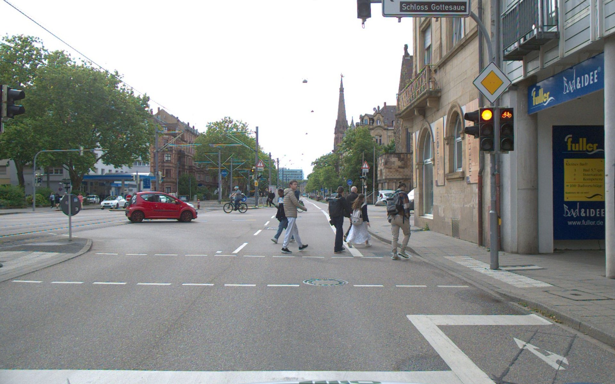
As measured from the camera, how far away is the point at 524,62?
11772mm

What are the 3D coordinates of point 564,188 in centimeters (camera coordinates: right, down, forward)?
(614, -1, 1257)

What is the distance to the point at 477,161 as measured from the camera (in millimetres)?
14199

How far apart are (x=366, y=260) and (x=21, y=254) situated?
7.74 m

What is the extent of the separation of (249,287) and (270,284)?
49 cm

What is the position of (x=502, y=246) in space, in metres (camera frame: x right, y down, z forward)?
(4.74, 1.37, 12.93)

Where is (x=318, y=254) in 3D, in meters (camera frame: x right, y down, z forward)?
(0.14, 1.57, 12.88)

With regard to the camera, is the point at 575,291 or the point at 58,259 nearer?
the point at 575,291

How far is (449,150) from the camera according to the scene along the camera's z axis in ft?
55.8

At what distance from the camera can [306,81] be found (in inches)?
1468

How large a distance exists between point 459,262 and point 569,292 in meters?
3.80

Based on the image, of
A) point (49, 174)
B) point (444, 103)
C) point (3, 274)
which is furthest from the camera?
point (49, 174)

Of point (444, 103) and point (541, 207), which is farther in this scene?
point (444, 103)

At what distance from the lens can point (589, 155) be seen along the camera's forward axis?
12571 millimetres

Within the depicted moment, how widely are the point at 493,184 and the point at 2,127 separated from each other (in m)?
10.9

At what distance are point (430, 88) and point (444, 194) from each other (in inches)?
165

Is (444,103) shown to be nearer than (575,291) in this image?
No

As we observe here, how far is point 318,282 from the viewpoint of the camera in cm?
871

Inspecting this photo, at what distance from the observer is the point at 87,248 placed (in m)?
12.9

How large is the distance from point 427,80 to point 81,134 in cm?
5999

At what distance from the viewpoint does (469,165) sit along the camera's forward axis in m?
14.9

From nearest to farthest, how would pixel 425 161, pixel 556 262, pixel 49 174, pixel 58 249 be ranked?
pixel 556 262 < pixel 58 249 < pixel 425 161 < pixel 49 174

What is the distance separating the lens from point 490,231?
13169 millimetres
